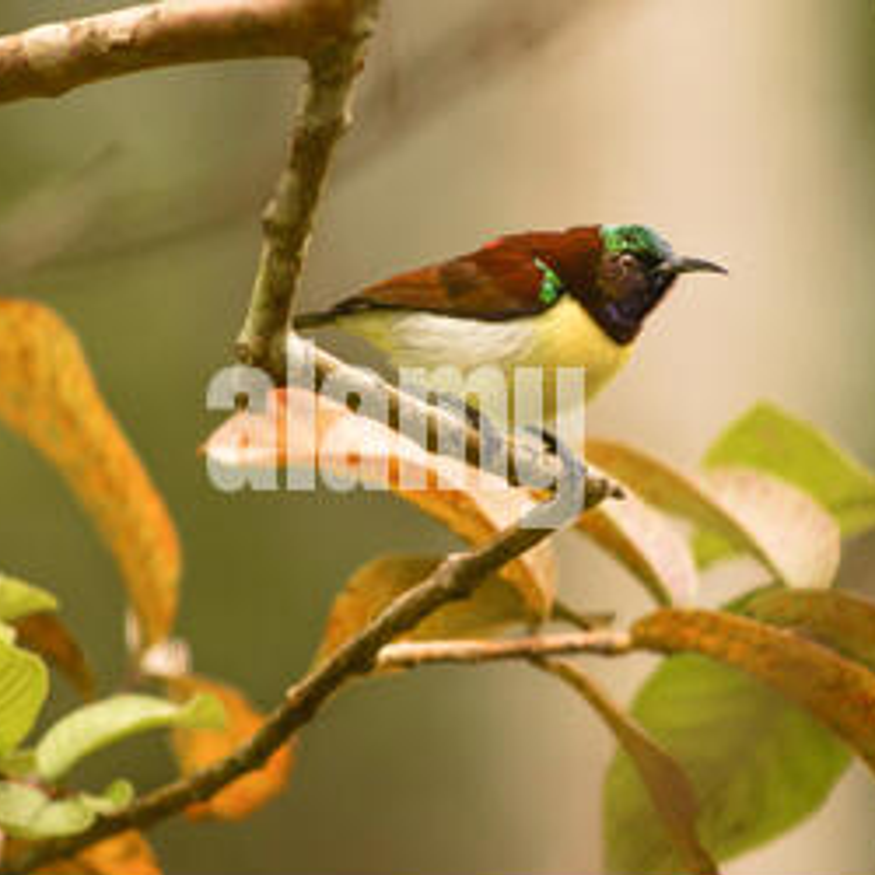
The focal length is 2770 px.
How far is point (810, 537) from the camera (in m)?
0.605
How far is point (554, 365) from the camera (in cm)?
53.8
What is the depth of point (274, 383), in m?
0.478
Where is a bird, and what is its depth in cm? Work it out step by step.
Position in the image: (519, 316)
Edge pixels: (295, 327), (726, 271)
Size in pixels = sqrt((726 - 295)**2 + (327 - 271)**2) = 435 px
True size ~ 8.5 cm
Depth = focal length * true size / size in pixels = 2770 * 8.5 / 435 = 54.1 cm
